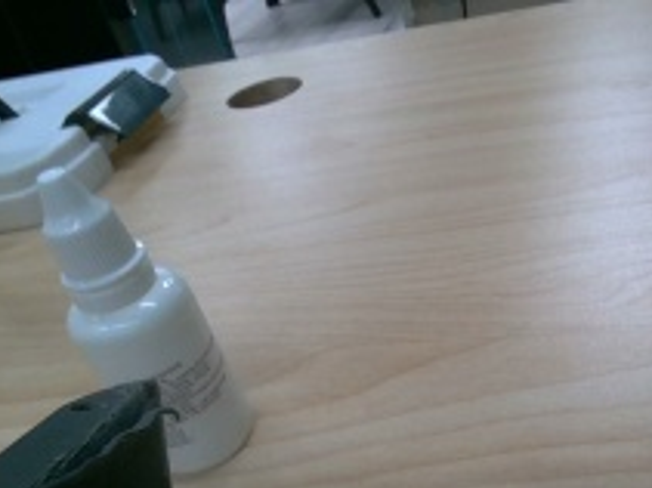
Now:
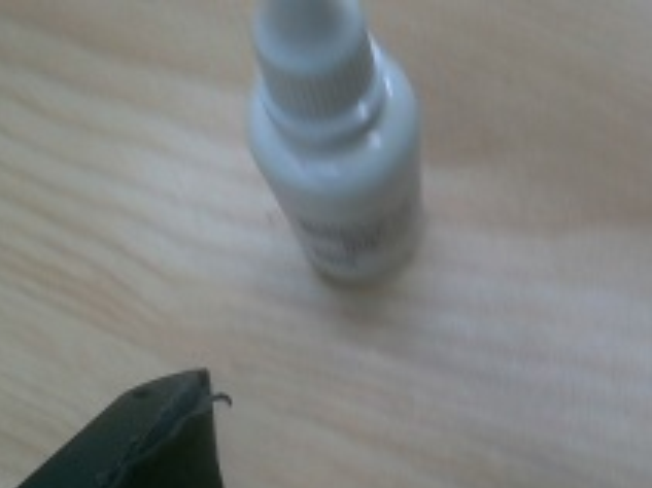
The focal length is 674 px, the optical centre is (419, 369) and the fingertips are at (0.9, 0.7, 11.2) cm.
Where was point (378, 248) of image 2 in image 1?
[202, 417]
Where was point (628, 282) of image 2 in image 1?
[428, 402]
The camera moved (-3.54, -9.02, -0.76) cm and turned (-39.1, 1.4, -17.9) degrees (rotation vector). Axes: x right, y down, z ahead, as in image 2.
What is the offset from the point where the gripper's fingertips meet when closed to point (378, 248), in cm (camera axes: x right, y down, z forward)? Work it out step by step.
In image 1: (202, 417)
Lens distortion: small
Corrected for the turn = (202, 417) rotated by (39.1, -1.4, 17.9) degrees = (205, -201)
Shift in y = -201 - 248 = -449 px
Pixels from centre = -201 - 369 = -570 px
Depth = (focal length * move down - pixels from centre * move ahead) / shift = (674 * (-9.02) - (-570) * (-0.76)) / (-449) = (-6079.48 - 433.2) / (-449) = -6512.68 / (-449) = 14.5 cm
Right of the camera = (x - centre x) * depth / focal length = (378 - 419) * 14.5 / 674 = -0.9 cm
Down from the camera = (y - centre y) * depth / focal length = (248 - 369) * 14.5 / 674 = -2.6 cm
Offset = (right, down, depth) - fingertips = (-0.9, -2.6, 14.5) - (0.9, 0.7, 11.2) = (-1.8, -3.3, 3.3) cm
Would the fingertips close on that exact spot? no
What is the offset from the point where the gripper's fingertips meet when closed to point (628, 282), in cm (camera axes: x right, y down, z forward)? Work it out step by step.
In image 1: (428, 402)
Lens distortion: small
Corrected for the turn = (428, 402) rotated by (39.1, -1.4, 17.9) degrees = (484, -117)
Shift in y = -117 - 282 = -399 px
Pixels from centre = -117 - 369 = -486 px
Depth = (focal length * move down - pixels from centre * move ahead) / shift = (674 * (-9.02) - (-486) * (-0.76)) / (-399) = (-6079.48 - 369.36) / (-399) = -6448.84 / (-399) = 16.2 cm
Right of the camera = (x - centre x) * depth / focal length = (628 - 419) * 16.2 / 674 = 5.0 cm
Down from the camera = (y - centre y) * depth / focal length = (282 - 369) * 16.2 / 674 = -2.1 cm
Offset = (right, down, depth) - fingertips = (5.0, -2.1, 16.2) - (0.9, 0.7, 11.2) = (4.1, -2.8, 5.0) cm
Would the fingertips close on that exact spot? no
